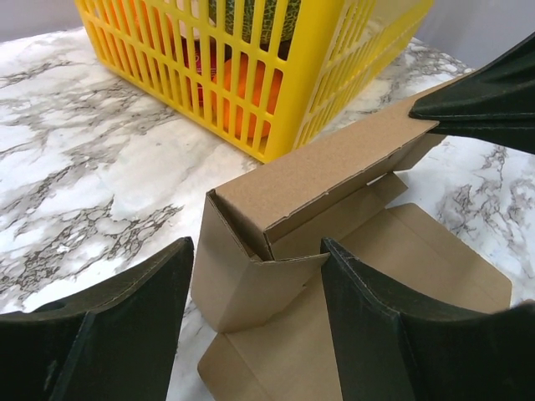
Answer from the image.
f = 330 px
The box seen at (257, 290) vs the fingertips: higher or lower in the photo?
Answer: Lower.
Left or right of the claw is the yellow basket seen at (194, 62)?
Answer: Left.
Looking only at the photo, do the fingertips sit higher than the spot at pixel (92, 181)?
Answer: No.
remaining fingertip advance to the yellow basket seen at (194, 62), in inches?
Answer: Roughly 7.3 in.
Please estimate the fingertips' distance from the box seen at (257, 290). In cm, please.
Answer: Roughly 2.1 cm.
